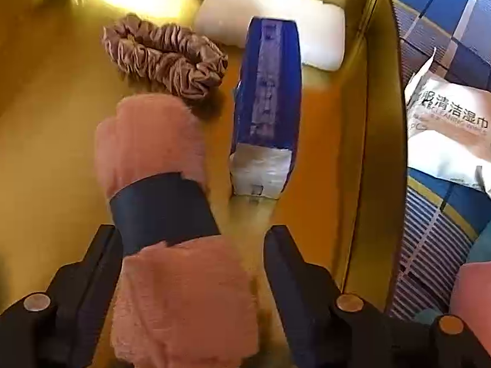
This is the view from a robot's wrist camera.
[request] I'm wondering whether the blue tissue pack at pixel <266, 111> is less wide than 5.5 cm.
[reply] Yes.
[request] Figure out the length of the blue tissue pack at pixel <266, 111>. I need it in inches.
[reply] 3.3 in.
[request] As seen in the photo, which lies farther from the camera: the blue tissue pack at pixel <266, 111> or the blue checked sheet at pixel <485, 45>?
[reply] The blue checked sheet.
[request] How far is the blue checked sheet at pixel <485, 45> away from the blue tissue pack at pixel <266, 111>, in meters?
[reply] 0.263 m.
